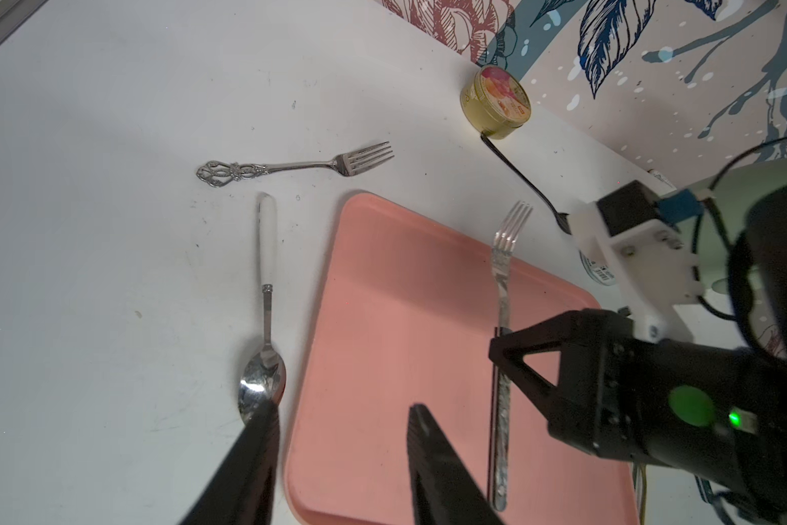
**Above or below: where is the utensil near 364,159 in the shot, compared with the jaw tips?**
The utensil near 364,159 appears above the jaw tips in the shot.

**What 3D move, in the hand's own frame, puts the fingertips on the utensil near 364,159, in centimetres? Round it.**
Move the gripper 2 centimetres right, 3 centimetres down and 32 centimetres forward.

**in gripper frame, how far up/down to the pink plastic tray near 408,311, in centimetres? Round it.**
It's 14 centimetres down.

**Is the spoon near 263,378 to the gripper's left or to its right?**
Pretty sure it's left.

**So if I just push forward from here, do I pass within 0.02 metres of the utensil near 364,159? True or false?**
false

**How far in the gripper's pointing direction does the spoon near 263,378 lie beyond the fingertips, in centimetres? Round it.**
It's 13 centimetres.

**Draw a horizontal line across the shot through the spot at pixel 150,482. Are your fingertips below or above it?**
The fingertips appear above the spot at pixel 150,482 in the shot.

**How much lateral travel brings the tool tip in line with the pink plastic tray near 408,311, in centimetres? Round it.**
It comes to 6 centimetres right.

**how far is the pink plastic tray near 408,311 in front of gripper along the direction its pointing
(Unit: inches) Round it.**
8 inches along the approach axis.

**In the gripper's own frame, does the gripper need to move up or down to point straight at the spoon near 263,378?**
In the tool frame, pointing straight at the spoon near 263,378 requires the gripper to move down.

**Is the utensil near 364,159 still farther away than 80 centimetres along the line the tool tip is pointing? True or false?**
false

